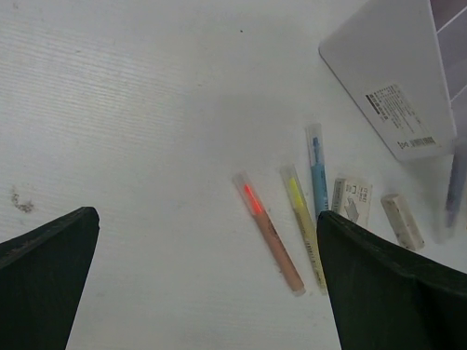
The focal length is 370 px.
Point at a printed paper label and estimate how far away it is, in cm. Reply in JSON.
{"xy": [388, 101], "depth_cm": 31.4}
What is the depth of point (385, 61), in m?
0.288
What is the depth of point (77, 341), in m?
0.271
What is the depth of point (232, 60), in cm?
32.4
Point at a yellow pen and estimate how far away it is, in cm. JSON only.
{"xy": [289, 173], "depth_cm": 32.6}
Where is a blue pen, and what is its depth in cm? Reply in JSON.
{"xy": [313, 131], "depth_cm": 33.6}
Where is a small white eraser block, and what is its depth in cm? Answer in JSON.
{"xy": [394, 204], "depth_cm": 33.4}
